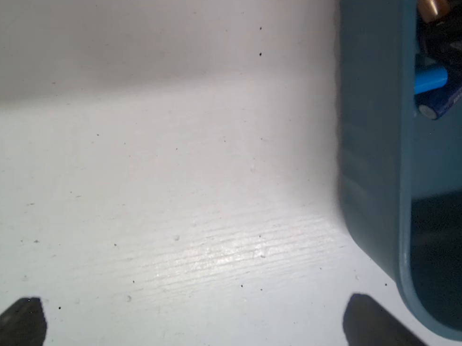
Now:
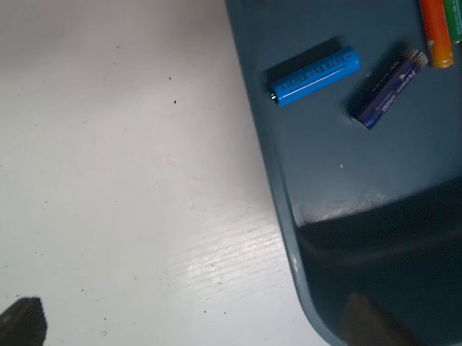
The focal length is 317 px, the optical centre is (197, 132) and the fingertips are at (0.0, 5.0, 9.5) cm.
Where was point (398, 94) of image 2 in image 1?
out of view
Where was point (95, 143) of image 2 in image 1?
[167, 79]
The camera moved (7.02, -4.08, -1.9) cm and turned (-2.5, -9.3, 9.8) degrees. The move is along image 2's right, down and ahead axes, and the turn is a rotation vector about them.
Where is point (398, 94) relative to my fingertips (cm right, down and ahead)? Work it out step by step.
Match in image 1: out of view, so can't triangulate
Estimated depth ≈ 18.1 cm
Right of the camera = (x - centre x) * depth / focal length = (398 - 197) * 18.1 / 317 = 11.5 cm
Down from the camera = (y - centre y) * depth / focal length = (94 - 132) * 18.1 / 317 = -2.2 cm
Offset = (right, down, depth) - fingertips = (11.5, -2.2, 18.1) - (0.0, 5.0, 9.5) = (11.5, -7.2, 8.6) cm
Is that point where the fingertips would close? no
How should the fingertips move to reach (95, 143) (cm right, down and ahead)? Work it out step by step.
Match in image 1: (167, 79)
Lens distortion: small
Without the rotation = (167, 79) rotated by (2.5, 9.3, -9.8) degrees = (208, 66)
Parallax in x = 208 - 95 = 113 px
Pixels from centre = 208 - 197 = 11 px
Depth = (focal length * move right - pixels from centre * move ahead) / parallax = (317 * 7.02 - 11 * (-1.9)) / 113 = (2225.34 - (-20.9)) / 113 = 2246.24 / 113 = 19.9 cm
Right of the camera = (x - centre x) * depth / focal length = (95 - 197) * 19.9 / 317 = -6.4 cm
Down from the camera = (y - centre y) * depth / focal length = (143 - 132) * 19.9 / 317 = 0.7 cm
Offset = (right, down, depth) - fingertips = (-6.4, 0.7, 19.9) - (0.0, 5.0, 9.5) = (-6.4, -4.3, 10.4) cm
Is that point where the fingertips would close? no
